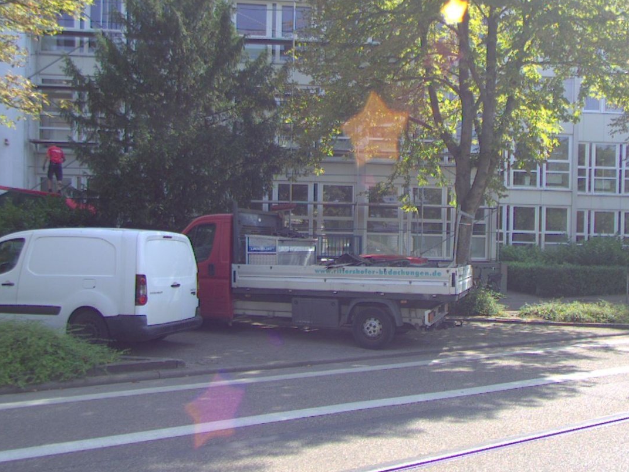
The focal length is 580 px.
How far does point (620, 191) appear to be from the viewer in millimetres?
33308

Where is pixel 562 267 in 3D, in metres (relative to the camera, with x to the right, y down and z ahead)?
(9.64, 1.20, 22.35)

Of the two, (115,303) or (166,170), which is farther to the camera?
(166,170)

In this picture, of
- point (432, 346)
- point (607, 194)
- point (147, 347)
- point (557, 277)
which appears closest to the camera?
point (147, 347)

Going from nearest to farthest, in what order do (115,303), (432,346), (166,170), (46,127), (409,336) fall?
1. (115,303)
2. (432,346)
3. (409,336)
4. (166,170)
5. (46,127)

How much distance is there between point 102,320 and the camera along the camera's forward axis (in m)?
7.96

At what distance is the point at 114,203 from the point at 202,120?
3.12 metres

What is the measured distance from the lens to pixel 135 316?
26.1 ft

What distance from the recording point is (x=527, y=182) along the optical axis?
31.3 metres

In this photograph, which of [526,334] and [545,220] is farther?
[545,220]

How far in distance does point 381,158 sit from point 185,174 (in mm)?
11533

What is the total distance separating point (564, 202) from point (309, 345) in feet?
86.2

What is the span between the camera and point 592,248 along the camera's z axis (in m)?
25.3

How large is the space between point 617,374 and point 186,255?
21.0 ft

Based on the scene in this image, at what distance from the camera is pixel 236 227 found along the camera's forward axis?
10473 millimetres

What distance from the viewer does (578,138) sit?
33.2 meters

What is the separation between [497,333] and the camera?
34.9ft

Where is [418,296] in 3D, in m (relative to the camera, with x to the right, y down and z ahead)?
(1.70, 0.95, 9.42)

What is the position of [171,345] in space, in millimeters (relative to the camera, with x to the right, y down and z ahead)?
(-2172, 1595, 8743)

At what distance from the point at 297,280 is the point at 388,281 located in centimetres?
159

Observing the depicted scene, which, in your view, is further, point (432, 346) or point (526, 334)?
point (526, 334)

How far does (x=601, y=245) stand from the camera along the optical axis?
2529 centimetres

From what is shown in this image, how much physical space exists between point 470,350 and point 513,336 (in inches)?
70.0
